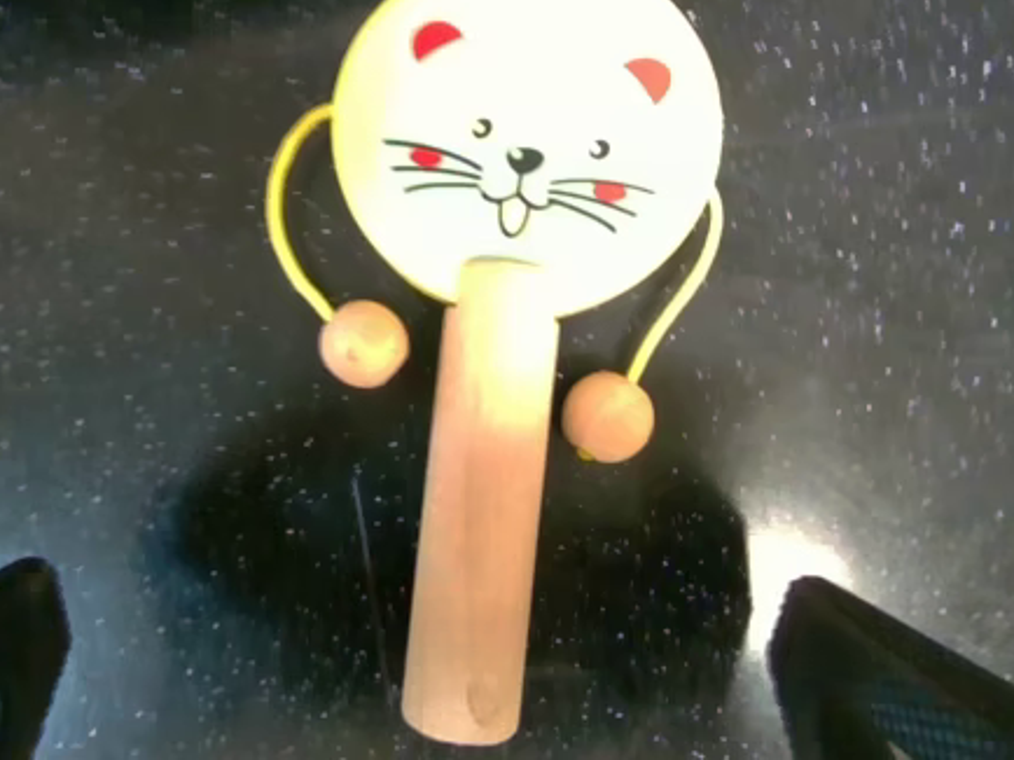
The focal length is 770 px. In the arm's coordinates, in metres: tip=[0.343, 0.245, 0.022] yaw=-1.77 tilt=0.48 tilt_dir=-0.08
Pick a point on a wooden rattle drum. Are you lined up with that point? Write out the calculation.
Wooden rattle drum: at (522, 153)
Where the gripper would land: (421, 581)
Offset right in the image ≈ 0.011 m
Offset up in the image ≈ 0.055 m
Image right, in the arm's axes = (cos(yaw), sin(yaw)) = (cos(-1.77), sin(-1.77)) = (-0.198, -0.980)
Image up, in the arm's axes = (-sin(yaw), cos(yaw)) = (0.980, -0.198)
Move = offset right × image right + offset up × image up = 0.011 × (-0.198, -0.980) + 0.055 × (0.980, -0.198) = (0.052, -0.022) m
New position = tip + move = (0.343, 0.245) + (0.052, -0.022) = (0.395, 0.223) m
Length of the move = √(0.052² + (-0.022)²) = 0.056 m
Lined up (within 0.02 m)? 0.056 ≥ 0.02, so no
